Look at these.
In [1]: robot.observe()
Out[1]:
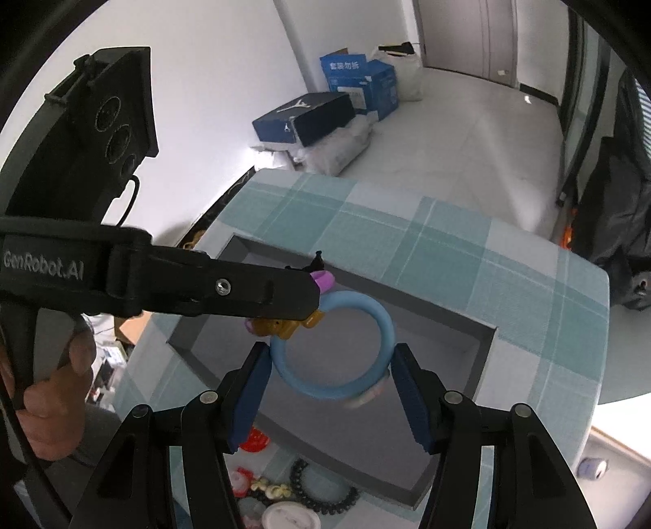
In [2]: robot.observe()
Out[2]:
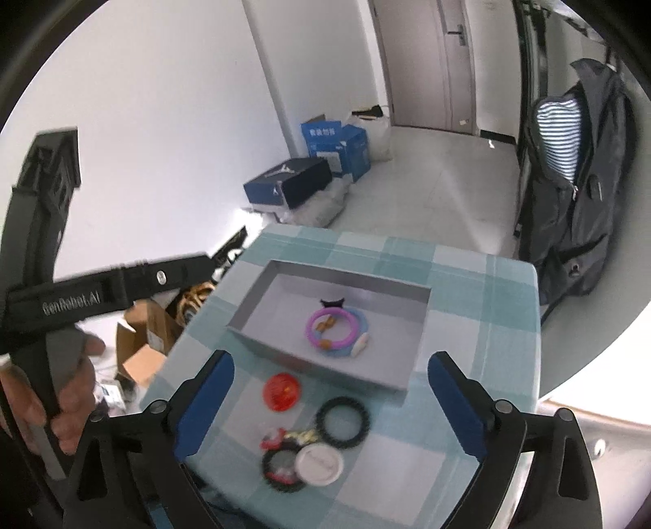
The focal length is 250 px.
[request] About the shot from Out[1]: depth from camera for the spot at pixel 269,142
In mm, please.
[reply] Roughly 889 millimetres.
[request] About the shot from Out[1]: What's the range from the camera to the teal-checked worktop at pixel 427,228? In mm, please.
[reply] 207 millimetres from the camera.
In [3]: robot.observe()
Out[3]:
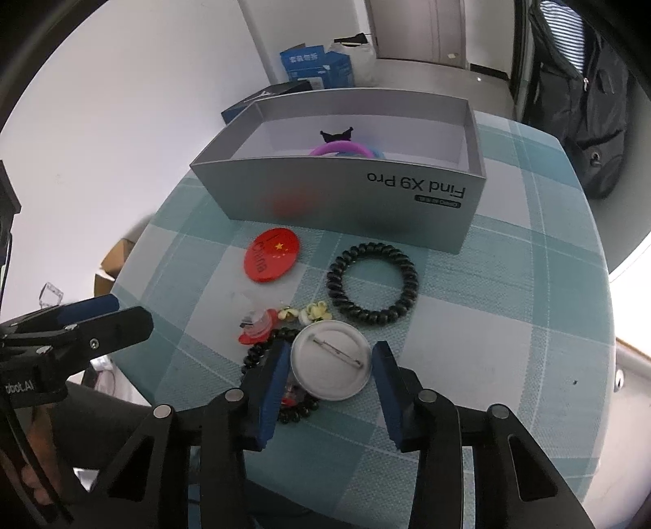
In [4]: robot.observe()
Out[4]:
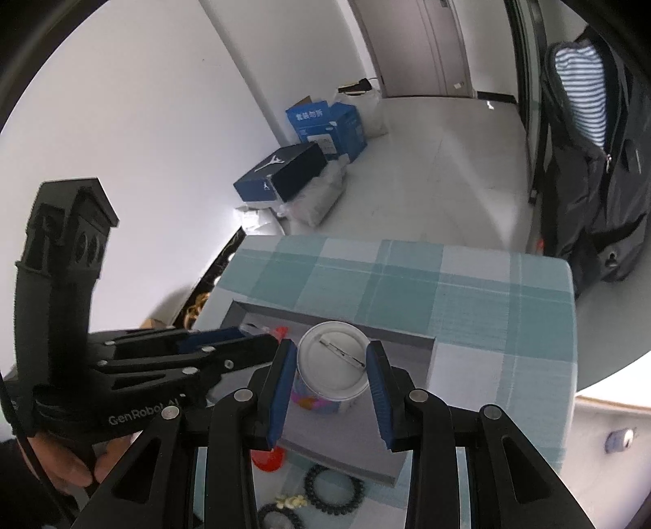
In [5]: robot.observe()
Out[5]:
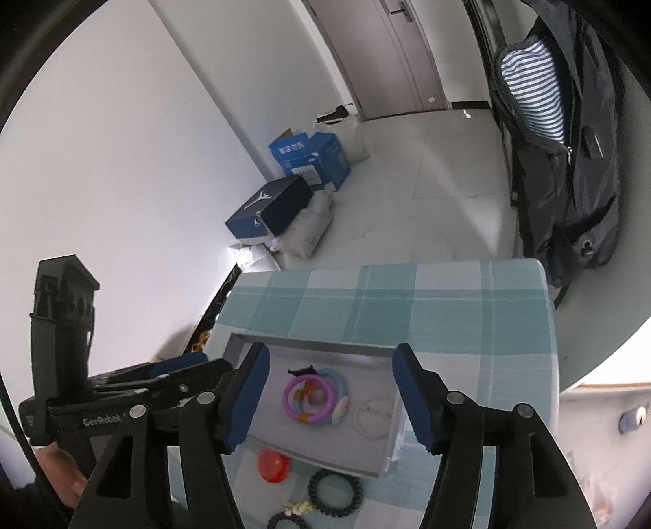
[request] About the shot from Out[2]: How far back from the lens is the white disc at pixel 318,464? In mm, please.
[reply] Estimated at 182 millimetres.
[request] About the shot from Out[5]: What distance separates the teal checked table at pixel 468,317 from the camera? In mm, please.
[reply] 220 millimetres from the camera.
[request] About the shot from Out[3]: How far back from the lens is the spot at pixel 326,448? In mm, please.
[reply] 108 millimetres or so.
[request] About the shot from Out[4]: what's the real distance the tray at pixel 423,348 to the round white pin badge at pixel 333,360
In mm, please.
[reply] Straight line: 74 millimetres.
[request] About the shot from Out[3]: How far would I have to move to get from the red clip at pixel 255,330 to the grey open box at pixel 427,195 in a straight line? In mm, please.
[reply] It's about 112 millimetres.
